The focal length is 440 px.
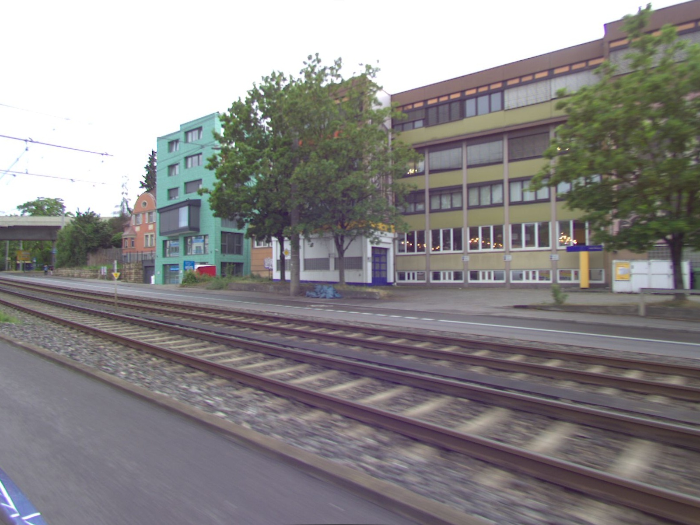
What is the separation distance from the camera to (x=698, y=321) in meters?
14.0

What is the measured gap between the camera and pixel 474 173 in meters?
33.7

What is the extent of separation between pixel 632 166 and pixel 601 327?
5.07 meters

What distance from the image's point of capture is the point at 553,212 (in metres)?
30.6

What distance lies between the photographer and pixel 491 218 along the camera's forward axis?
32.9m

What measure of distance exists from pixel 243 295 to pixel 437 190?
1727cm

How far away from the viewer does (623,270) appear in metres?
25.4

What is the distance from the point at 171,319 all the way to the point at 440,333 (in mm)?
8021

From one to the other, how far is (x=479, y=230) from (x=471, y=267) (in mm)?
2785

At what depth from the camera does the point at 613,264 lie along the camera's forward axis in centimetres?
2683

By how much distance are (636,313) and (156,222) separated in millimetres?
60453

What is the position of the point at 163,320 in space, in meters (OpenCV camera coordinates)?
(-5.64, 1.70, 13.11)

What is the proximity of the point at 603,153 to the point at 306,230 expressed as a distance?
14.7 metres

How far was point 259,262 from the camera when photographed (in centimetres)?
4601

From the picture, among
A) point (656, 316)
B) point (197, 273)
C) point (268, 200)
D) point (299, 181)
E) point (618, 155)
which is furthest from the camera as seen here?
point (197, 273)

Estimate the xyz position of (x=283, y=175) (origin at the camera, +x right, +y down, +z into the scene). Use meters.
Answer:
(-4.74, -6.03, 31.01)

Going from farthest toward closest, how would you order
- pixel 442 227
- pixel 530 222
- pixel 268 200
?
pixel 442 227
pixel 530 222
pixel 268 200

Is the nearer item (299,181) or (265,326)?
(265,326)

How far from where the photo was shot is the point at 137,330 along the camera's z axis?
11211 mm

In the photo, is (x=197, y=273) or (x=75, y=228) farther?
(x=75, y=228)

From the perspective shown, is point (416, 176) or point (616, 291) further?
point (416, 176)

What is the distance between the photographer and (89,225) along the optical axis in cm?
6471

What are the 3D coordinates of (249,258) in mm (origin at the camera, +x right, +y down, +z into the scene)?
(-11646, -402, 50379)
